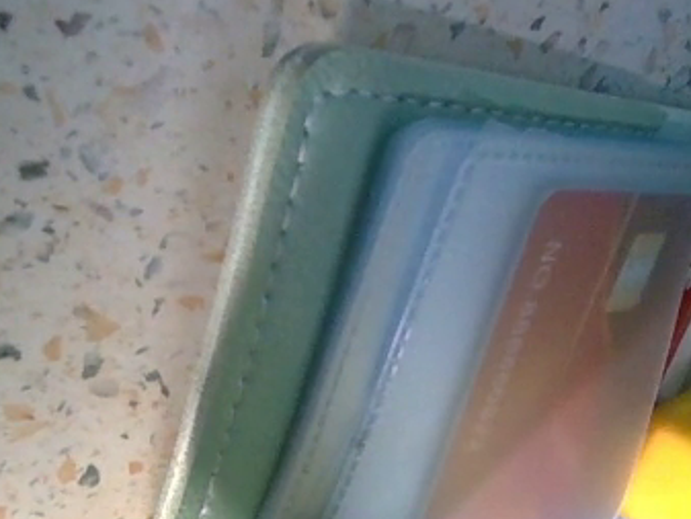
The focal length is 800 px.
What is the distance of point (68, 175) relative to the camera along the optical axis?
0.204 ft

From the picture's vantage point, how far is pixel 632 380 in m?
0.116

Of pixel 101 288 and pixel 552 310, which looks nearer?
pixel 101 288

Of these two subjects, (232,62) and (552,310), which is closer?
(232,62)

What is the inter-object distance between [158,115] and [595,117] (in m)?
0.053

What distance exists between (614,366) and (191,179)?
0.224 feet

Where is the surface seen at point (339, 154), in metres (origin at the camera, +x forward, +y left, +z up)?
(0.072, 0.001, 0.009)

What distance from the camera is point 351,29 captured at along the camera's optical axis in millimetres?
73

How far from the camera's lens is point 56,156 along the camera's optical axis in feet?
0.200

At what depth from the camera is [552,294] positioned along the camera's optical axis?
0.311 feet

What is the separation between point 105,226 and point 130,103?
0.010 m

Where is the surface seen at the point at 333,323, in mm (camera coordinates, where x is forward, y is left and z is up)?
(78, 1, -6)

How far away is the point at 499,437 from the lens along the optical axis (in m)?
0.100

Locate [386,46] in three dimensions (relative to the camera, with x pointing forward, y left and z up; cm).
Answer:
(7.6, -0.4, 2.0)

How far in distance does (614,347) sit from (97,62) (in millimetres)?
78

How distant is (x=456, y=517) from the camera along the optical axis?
10.2 cm

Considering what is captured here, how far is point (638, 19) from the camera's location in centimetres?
9.7

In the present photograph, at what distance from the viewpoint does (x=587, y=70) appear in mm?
95

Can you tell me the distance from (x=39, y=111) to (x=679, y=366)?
0.104 meters
